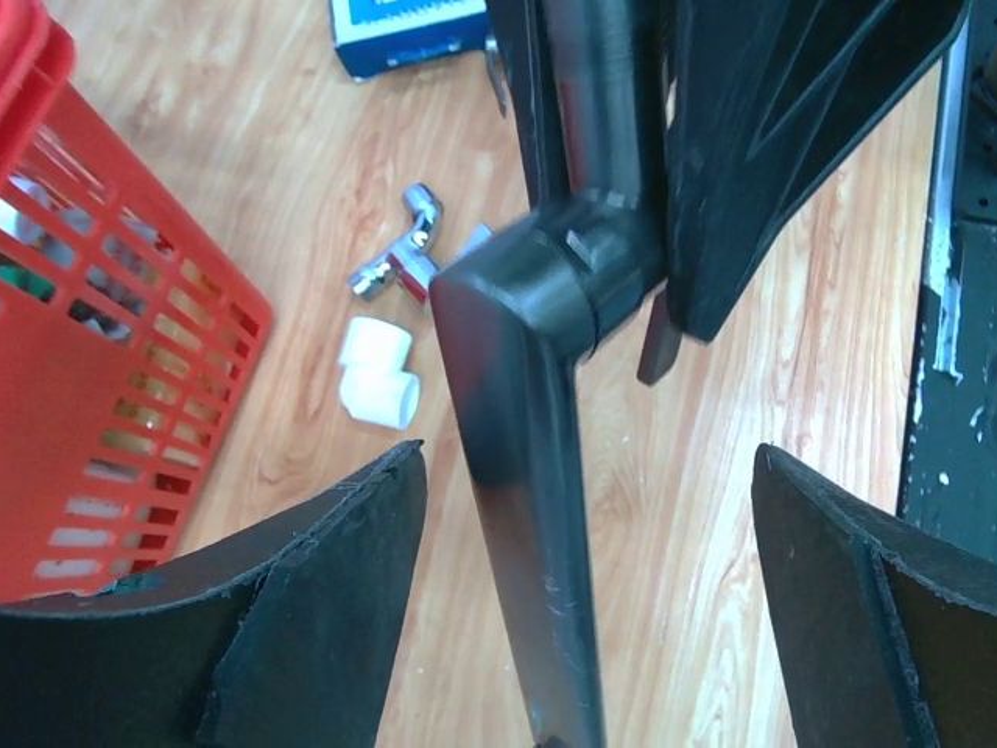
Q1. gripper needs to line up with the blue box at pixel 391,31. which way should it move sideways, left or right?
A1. left

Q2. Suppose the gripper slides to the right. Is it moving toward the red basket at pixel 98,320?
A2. No

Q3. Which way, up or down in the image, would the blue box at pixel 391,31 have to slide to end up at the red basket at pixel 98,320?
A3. down

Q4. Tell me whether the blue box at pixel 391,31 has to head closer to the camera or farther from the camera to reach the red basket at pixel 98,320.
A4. closer

